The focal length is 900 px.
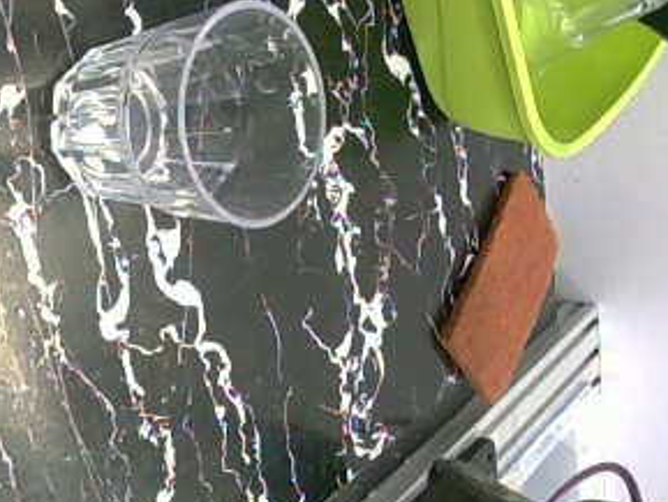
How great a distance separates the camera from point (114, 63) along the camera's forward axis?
355 millimetres

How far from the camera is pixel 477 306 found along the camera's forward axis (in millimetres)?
668

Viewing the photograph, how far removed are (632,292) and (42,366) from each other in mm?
608

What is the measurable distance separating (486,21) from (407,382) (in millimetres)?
235

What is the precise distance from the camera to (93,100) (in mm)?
357

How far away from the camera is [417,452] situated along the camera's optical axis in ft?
2.100

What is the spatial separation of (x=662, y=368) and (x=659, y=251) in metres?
0.115

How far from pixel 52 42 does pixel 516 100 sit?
275 millimetres

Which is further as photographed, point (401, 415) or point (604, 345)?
point (604, 345)

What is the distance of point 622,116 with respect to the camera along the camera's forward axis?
796 millimetres

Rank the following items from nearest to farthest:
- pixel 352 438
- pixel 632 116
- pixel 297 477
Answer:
1. pixel 297 477
2. pixel 352 438
3. pixel 632 116

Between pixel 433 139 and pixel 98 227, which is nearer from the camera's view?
pixel 98 227

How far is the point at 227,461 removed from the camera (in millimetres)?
480

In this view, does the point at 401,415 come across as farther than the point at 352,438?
Yes

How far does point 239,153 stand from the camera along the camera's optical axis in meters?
0.401

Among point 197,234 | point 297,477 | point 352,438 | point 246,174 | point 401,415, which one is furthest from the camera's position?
point 401,415

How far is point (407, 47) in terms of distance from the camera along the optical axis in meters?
0.589

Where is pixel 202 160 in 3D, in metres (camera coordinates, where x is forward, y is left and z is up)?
(0.408, 0.060, 0.040)

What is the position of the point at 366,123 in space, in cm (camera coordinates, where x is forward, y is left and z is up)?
(55.9, -1.7, 7.4)

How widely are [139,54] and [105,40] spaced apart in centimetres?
6.5

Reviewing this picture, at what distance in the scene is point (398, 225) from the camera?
0.596 m

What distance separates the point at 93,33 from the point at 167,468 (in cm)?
21.1

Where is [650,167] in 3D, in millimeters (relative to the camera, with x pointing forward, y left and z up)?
(800, -254, 65)
